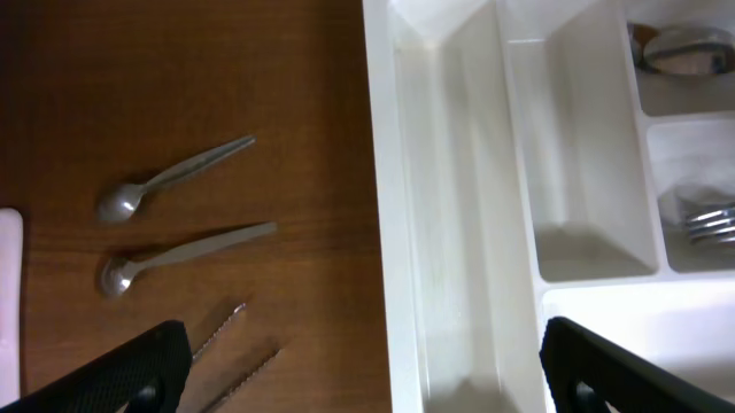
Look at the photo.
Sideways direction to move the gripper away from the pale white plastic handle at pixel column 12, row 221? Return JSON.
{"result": "right"}
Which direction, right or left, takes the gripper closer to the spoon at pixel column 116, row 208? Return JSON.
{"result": "left"}
